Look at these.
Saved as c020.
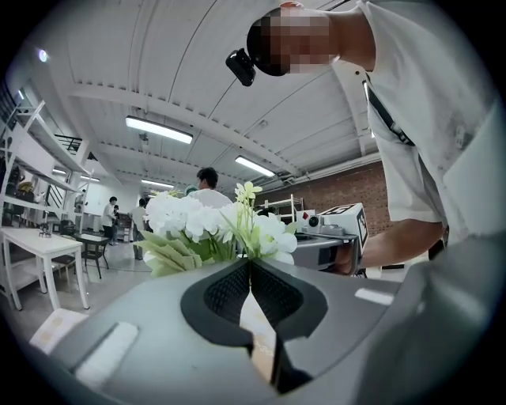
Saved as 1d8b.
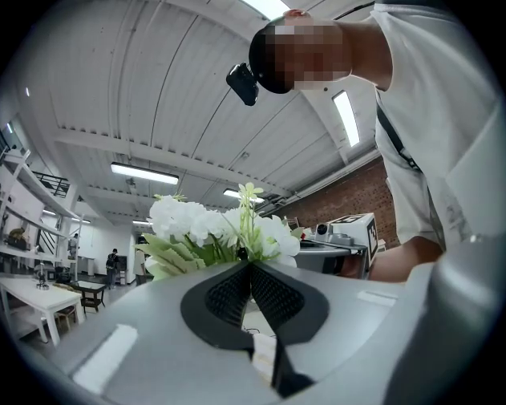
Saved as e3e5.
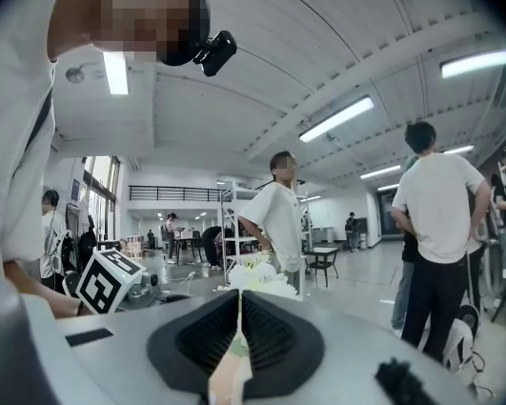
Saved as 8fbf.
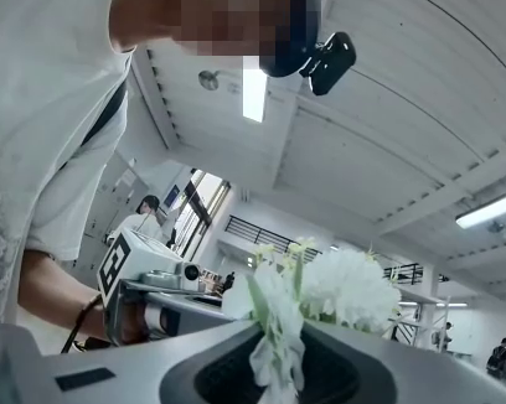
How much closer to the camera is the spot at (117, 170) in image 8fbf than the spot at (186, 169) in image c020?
170 cm
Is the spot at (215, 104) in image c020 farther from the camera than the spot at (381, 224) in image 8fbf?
no
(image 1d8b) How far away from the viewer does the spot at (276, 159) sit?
about 273 cm
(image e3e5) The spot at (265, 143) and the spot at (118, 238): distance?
about 660 cm
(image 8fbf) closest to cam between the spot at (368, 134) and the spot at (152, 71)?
the spot at (368, 134)
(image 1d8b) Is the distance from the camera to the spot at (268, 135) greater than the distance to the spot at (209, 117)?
yes
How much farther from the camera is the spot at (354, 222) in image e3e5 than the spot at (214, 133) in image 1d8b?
314 cm
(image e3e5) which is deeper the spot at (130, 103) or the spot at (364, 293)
the spot at (364, 293)
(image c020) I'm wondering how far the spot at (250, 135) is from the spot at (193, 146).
about 149 cm
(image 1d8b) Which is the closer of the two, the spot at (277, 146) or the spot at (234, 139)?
the spot at (234, 139)
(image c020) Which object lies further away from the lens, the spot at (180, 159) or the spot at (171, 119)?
the spot at (180, 159)
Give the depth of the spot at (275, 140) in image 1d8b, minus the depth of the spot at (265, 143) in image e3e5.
-59 cm
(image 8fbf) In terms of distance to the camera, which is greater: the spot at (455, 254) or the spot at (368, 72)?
the spot at (455, 254)
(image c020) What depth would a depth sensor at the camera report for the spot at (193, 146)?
about 271 cm
